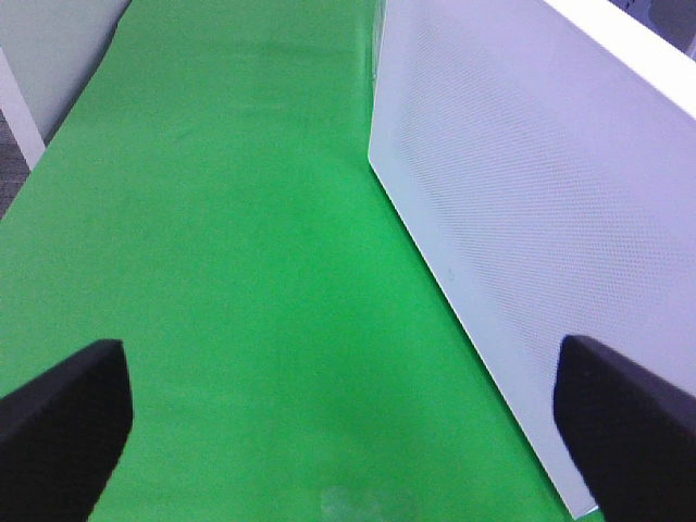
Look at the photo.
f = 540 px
Given the point at (659, 409) and the point at (658, 207), the farther one from the lens is the point at (658, 207).
From the point at (29, 440) to the point at (33, 352) it is 37.0 cm.
Measured from the camera, the point at (33, 352) is 40.2 cm away.
